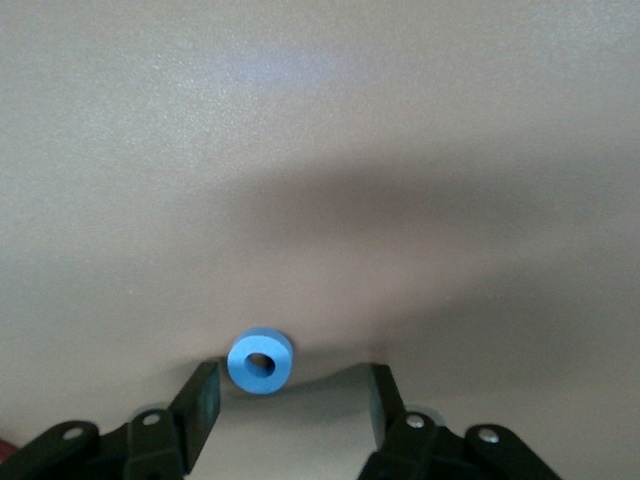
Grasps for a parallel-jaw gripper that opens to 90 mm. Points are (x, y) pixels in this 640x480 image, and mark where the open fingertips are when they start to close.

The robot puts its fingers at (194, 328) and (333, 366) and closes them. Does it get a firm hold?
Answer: Yes

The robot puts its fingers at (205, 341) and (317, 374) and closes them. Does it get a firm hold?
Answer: Yes

